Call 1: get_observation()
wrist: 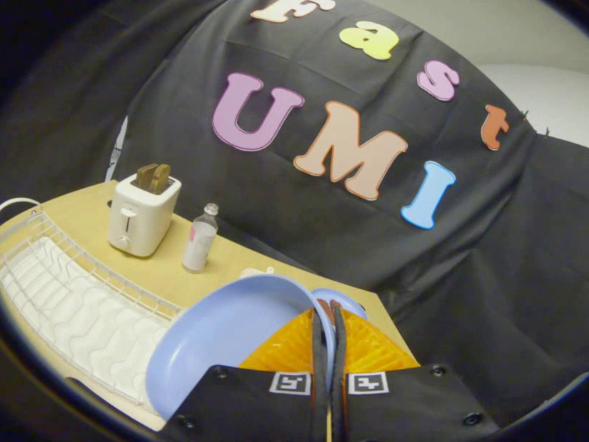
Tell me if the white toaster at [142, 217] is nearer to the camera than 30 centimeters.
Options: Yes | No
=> No
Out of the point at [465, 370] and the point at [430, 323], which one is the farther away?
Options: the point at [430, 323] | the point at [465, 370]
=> the point at [430, 323]
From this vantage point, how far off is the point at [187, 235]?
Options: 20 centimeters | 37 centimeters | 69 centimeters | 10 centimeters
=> 69 centimeters
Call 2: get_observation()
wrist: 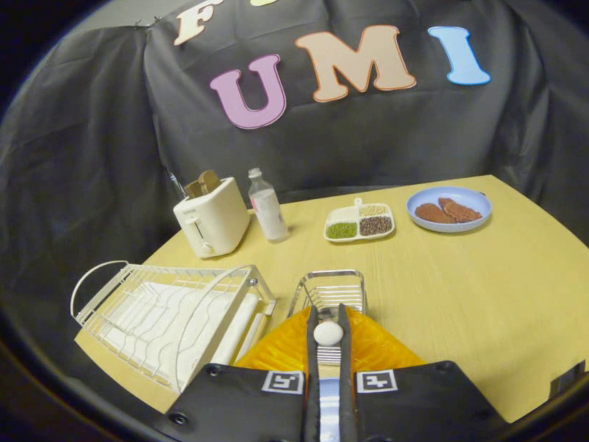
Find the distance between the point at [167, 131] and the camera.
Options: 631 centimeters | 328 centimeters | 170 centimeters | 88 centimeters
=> 88 centimeters
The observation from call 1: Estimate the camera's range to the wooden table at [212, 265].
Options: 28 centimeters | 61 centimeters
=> 61 centimeters
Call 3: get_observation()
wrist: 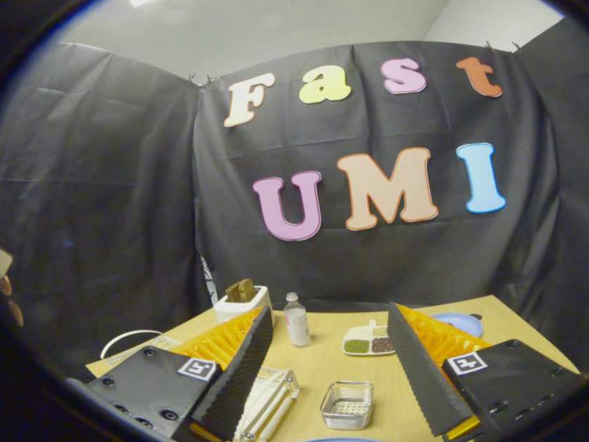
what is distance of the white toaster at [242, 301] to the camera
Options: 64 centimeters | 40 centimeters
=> 64 centimeters
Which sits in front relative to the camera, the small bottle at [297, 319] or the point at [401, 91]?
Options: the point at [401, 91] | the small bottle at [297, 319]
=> the small bottle at [297, 319]
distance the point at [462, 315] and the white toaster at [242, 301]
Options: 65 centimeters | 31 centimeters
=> 65 centimeters
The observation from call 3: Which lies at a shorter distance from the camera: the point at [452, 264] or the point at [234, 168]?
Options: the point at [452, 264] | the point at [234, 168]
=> the point at [452, 264]
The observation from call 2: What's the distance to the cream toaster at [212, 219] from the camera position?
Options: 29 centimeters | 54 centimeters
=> 54 centimeters
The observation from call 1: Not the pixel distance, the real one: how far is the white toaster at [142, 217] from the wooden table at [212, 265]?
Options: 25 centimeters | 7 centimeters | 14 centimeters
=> 25 centimeters
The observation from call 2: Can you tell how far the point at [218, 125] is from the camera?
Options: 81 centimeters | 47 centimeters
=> 81 centimeters
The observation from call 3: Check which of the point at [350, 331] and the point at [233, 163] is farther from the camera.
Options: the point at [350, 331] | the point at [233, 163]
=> the point at [233, 163]
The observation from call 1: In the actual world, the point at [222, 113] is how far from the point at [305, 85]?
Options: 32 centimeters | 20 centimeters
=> 32 centimeters
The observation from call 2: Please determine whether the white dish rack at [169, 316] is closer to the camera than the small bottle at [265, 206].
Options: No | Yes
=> Yes
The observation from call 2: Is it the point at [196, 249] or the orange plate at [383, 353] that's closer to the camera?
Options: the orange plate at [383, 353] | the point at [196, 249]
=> the orange plate at [383, 353]
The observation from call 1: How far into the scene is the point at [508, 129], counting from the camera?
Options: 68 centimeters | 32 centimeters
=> 68 centimeters
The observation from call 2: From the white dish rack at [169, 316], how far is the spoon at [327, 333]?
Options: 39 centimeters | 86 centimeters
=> 39 centimeters
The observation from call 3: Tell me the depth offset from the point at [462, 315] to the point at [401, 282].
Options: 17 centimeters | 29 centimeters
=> 29 centimeters
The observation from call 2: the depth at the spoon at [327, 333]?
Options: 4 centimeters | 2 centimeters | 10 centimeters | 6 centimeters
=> 10 centimeters
